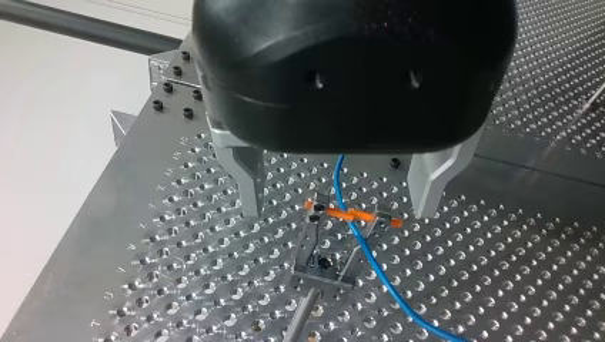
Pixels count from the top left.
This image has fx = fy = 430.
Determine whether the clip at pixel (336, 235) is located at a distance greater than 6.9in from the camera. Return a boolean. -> True
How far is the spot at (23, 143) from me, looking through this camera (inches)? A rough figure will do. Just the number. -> 45
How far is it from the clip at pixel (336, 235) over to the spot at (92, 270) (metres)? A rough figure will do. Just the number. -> 0.19
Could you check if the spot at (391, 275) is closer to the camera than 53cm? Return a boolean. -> True
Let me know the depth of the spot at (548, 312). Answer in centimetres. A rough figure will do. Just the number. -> 36
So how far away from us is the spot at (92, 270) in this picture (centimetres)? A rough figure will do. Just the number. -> 31
